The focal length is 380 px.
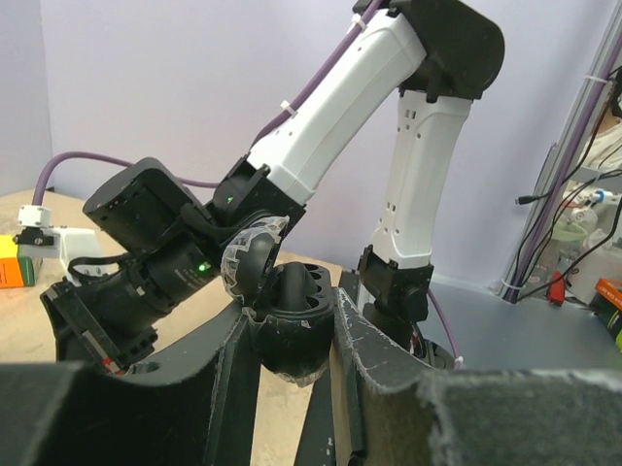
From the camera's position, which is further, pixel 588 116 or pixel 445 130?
pixel 588 116

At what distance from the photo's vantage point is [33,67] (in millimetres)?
754

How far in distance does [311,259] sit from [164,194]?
0.51 m

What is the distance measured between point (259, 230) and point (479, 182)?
2.204 feet

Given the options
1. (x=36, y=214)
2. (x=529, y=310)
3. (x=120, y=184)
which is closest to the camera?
(x=120, y=184)

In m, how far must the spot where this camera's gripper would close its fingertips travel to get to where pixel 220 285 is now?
0.49

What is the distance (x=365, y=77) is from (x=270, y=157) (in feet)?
0.35

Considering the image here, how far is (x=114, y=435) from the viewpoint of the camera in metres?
0.04

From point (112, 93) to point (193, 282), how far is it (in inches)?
25.23

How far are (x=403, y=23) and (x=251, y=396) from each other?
0.32m

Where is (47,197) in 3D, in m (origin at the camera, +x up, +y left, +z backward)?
(0.081, 0.567, -0.786)

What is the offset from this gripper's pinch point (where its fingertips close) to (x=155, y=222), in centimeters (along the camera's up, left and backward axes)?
(3.5, 11.8, -14.8)

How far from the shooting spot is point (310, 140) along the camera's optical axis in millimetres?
328

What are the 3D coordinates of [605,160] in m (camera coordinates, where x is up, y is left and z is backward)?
(0.135, -0.517, -0.670)

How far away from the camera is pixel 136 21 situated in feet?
2.35

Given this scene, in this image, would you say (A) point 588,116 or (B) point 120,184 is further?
(A) point 588,116

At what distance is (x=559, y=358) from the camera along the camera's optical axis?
58.9cm

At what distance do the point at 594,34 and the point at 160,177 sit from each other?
69.2cm

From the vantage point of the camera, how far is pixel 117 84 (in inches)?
30.18

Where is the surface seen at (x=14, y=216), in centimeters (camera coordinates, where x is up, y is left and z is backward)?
(3.5, 55.4, -68.4)

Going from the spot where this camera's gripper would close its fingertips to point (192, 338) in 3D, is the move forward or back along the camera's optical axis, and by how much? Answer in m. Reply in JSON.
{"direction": "back", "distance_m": 0.056}

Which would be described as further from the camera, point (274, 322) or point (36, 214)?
point (36, 214)

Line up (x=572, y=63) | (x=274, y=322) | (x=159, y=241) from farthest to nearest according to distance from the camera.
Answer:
(x=572, y=63) > (x=159, y=241) > (x=274, y=322)

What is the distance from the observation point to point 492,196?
0.71m

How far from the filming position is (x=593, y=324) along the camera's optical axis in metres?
0.72

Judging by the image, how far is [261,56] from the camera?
69.5 cm

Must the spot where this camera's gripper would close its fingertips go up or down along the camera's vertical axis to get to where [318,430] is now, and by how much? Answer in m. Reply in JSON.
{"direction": "down", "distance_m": 0.179}
